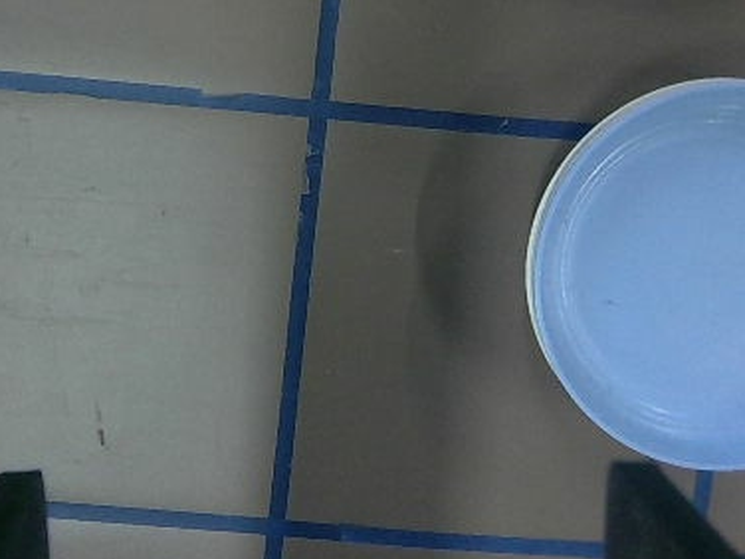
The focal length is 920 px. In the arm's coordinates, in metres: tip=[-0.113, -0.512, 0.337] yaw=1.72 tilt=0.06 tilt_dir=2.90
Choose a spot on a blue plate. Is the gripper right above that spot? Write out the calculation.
Blue plate: pixel (704, 262)
Going straight down, the gripper lands at: (263, 225)
Offset right in the picture ≈ 0.242 m
Offset up in the picture ≈ -0.026 m
Picture right, in the arm's axes = (cos(yaw), sin(yaw)) = (cos(1.72), sin(1.72)) = (-0.149, 0.989)
Picture up, in the arm's axes = (-sin(yaw), cos(yaw)) = (-0.989, -0.149)
Move = offset right * picture right + offset up * picture up = 0.242 * (-0.149, 0.989) + (-0.026) * (-0.989, -0.149) = (-0.010, 0.243) m
New position = tip + move = (-0.113, -0.512) + (-0.010, 0.243) = (-0.123, -0.269) m
Length of the move = sqrt((-0.010)^2 + 0.243^2) = 0.243 m
Lined up (within 0.02 m)? 0.243 >= 0.02, so no
